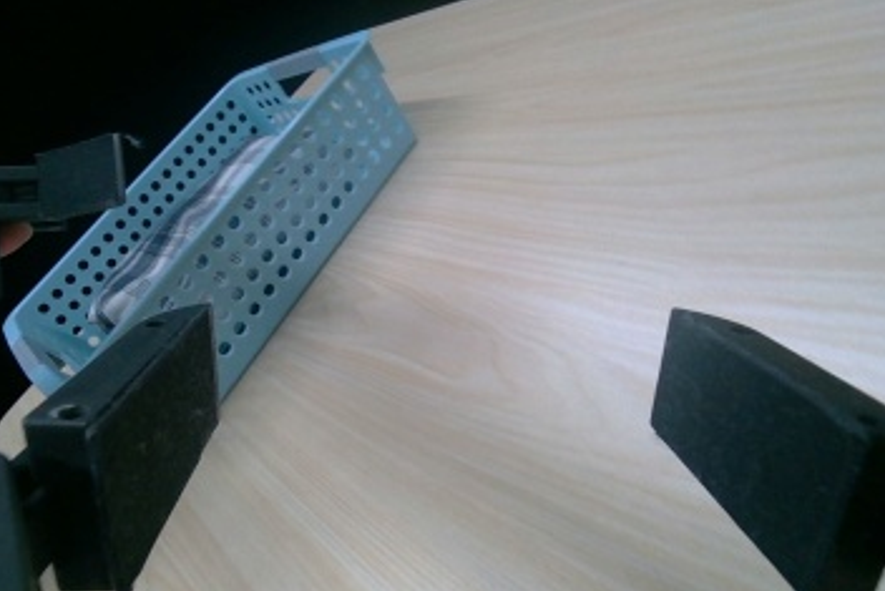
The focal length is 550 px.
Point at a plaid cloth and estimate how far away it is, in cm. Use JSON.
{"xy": [154, 252], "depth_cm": 41.7}
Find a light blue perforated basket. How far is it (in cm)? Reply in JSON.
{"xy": [250, 260], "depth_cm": 33.2}
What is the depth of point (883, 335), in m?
0.163
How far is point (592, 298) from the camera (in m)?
0.233
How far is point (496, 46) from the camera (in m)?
0.442
